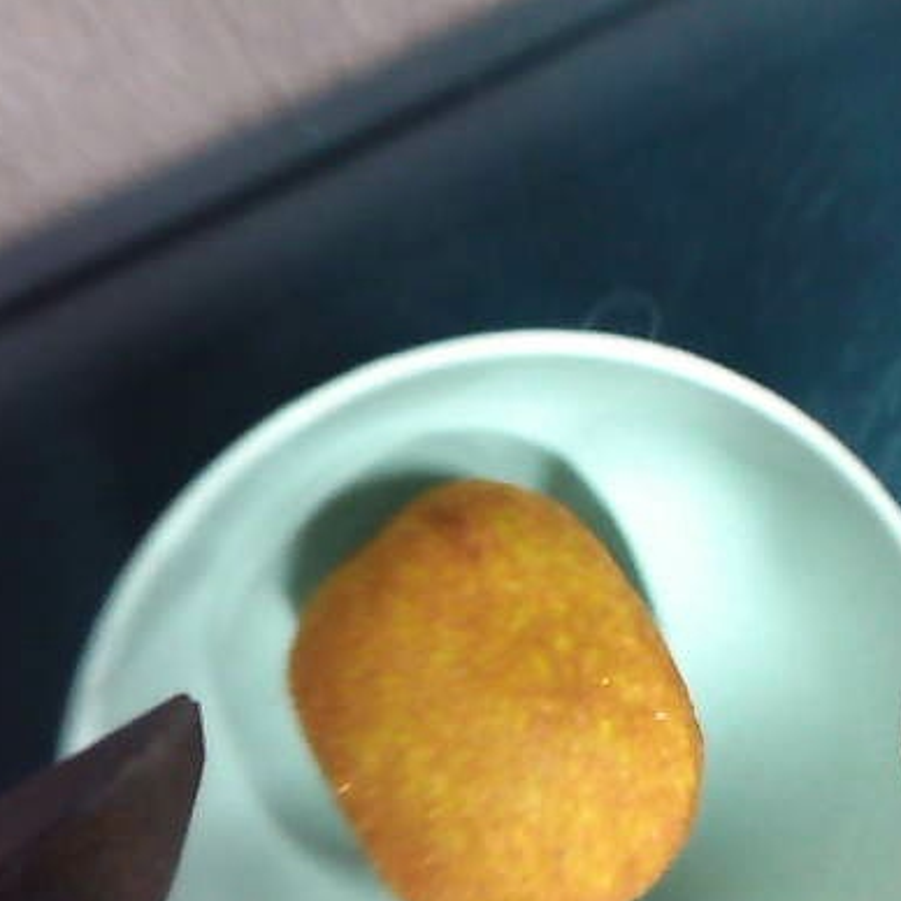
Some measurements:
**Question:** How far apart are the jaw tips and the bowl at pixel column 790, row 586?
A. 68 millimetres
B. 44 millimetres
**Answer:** A. 68 millimetres

